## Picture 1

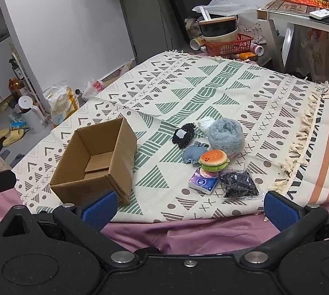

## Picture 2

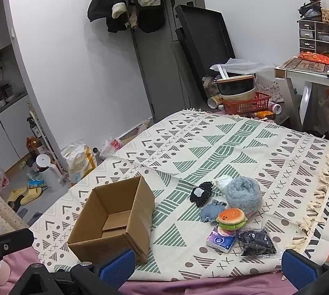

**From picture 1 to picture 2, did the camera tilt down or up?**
up

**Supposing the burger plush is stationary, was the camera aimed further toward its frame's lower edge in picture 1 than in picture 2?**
yes

